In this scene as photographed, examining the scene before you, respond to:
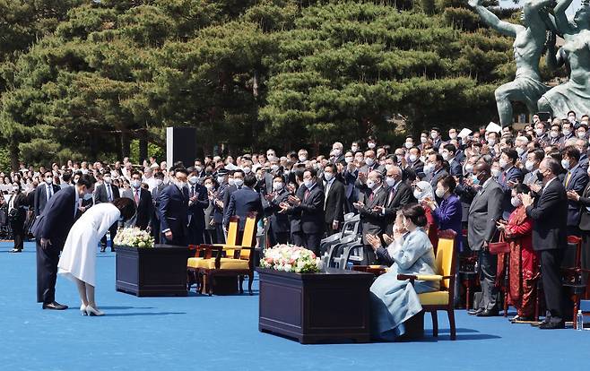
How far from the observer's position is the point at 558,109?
30.3 metres

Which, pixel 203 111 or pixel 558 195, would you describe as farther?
pixel 203 111

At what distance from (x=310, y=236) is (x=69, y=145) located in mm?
32300

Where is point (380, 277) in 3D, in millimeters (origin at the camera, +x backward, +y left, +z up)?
(-12664, -958, -1028)

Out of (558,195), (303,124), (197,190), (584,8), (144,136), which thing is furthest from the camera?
(144,136)

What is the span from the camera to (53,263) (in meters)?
15.0

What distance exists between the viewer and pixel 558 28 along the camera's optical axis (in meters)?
30.4

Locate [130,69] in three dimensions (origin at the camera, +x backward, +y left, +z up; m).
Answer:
(-41.91, 6.09, 4.30)

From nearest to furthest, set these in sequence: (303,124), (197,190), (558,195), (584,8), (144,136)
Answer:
(558,195)
(197,190)
(584,8)
(303,124)
(144,136)

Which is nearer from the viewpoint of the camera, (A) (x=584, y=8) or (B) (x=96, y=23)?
(A) (x=584, y=8)

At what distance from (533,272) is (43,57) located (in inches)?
1494

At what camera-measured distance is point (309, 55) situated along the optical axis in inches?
1505

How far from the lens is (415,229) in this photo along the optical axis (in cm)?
1248

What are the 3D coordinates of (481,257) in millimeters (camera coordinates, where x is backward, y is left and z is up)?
(-14680, -2412, -936)

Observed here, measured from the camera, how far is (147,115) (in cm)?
4116

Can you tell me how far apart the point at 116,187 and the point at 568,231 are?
14239mm

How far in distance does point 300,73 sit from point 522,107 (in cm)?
885

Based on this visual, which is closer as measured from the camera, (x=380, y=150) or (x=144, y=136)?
(x=380, y=150)

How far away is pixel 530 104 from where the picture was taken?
3145cm

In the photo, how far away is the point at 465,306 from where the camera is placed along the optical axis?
50.9ft

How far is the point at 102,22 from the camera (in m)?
48.7

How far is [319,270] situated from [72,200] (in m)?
4.49

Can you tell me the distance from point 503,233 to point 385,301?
2679 millimetres
